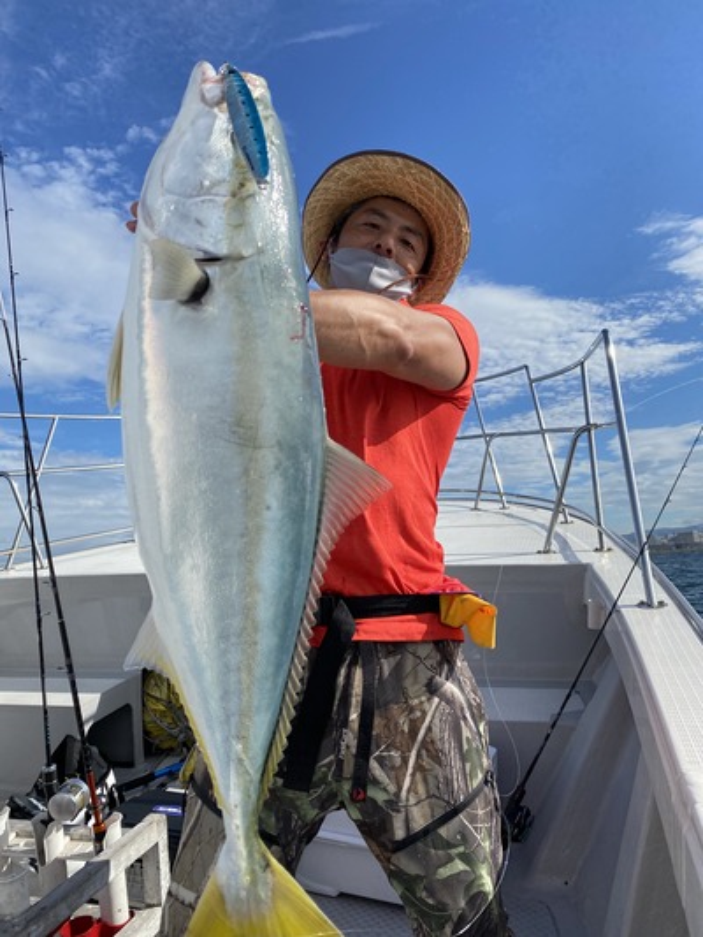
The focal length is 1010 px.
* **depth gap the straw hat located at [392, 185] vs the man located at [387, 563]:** 1 foot
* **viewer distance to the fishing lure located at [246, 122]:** 4 feet
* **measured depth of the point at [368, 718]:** 5 feet
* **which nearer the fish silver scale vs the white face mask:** the fish silver scale
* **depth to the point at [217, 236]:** 4 feet
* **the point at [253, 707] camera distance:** 4 feet
